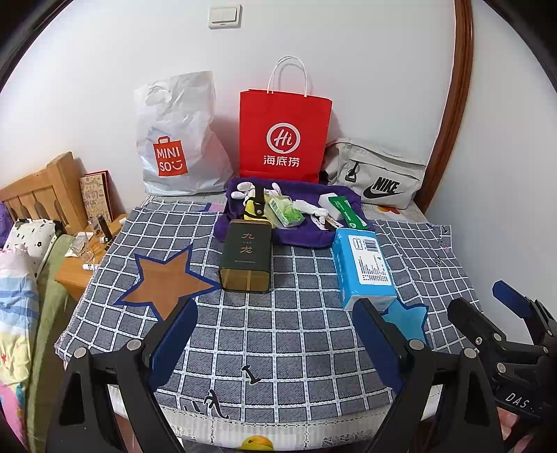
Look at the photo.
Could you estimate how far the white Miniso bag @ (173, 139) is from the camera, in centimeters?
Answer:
Roughly 40.2 cm.
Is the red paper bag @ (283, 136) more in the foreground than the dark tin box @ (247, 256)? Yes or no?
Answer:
no
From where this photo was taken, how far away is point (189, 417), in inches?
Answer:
That's 7.5 in.
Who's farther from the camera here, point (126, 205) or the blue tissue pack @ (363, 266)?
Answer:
Point (126, 205), I'd say.
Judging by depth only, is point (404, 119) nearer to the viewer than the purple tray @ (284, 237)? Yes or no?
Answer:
no
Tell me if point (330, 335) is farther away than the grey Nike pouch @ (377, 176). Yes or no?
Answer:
no
